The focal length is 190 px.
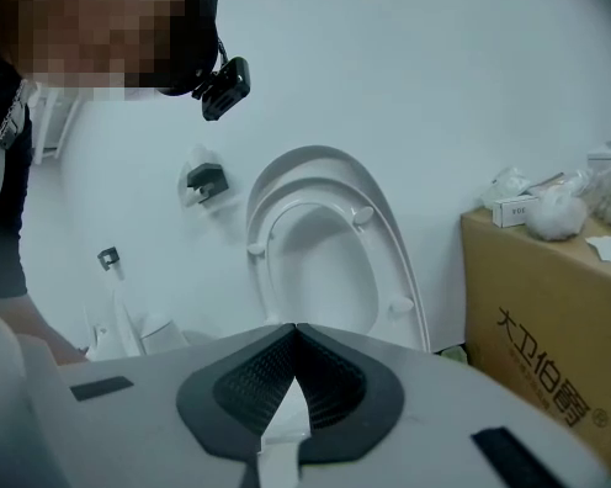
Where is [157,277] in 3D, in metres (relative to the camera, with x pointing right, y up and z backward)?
(-0.809, -0.198, -0.862)

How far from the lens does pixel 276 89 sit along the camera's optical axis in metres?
0.481

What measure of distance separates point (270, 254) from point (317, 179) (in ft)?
0.653

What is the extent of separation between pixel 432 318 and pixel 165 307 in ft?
4.310

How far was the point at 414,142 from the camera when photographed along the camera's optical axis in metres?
0.450

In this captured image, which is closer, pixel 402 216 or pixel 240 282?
pixel 402 216

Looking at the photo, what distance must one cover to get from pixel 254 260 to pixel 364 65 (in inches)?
25.13

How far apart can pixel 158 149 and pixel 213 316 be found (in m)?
0.811

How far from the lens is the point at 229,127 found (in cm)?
54.9

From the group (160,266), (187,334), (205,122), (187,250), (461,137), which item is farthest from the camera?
(187,334)

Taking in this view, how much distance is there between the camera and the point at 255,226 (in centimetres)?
39.1

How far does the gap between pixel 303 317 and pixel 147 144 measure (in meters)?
0.990

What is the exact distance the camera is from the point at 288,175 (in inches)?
16.42

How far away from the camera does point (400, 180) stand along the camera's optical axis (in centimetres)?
49.2

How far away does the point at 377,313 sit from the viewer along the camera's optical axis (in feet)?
1.137

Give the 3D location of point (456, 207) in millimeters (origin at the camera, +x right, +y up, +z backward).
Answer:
(459, 103, -474)

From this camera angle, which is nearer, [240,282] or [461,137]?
[461,137]

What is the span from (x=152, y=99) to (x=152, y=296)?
3.524 feet

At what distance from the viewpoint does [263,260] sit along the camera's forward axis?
412mm

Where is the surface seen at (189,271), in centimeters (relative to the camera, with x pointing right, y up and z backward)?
(-53.5, -13.5, -78.0)

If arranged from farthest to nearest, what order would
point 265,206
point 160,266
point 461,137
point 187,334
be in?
point 187,334
point 160,266
point 461,137
point 265,206

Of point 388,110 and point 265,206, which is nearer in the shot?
point 265,206

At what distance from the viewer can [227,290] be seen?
29.54 inches
